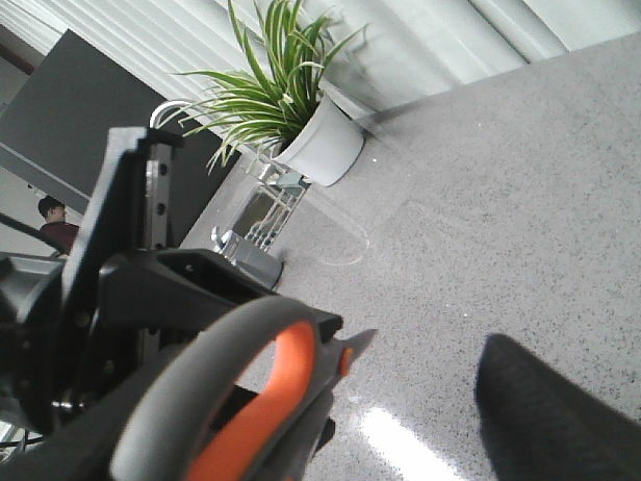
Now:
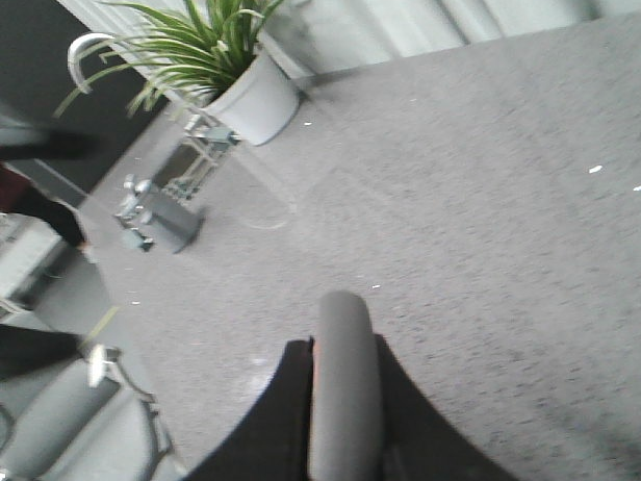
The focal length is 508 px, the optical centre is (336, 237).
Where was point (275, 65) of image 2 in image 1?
[337, 108]
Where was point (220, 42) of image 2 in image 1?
[285, 95]
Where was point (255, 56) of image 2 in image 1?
[318, 103]
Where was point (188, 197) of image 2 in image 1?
[268, 242]
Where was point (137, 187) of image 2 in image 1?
[221, 238]
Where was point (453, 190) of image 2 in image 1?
[534, 209]
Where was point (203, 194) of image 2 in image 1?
[281, 238]
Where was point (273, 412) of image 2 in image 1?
on the gripper
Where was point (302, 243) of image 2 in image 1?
[383, 277]
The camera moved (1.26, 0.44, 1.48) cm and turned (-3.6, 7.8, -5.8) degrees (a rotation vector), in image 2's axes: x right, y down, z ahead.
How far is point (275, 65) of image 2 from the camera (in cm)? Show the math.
Same point in image 1: (337, 108)
Lens distortion: small
With the camera's turn undone = (337, 108) rotated by (3.6, -7.8, 5.8) degrees = (282, 70)
Shift in x = 282 - 275 = 7 px, too small to triangulate
Depth by eye ~ 100.3 cm
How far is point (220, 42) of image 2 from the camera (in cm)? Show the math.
Same point in image 1: (285, 95)
Lens distortion: small
With the camera's turn undone = (285, 95) rotated by (3.6, -7.8, 5.8) degrees = (229, 48)
Shift in x = 229 - 220 = 9 px, too small to triangulate
Depth by eye ~ 90.1 cm
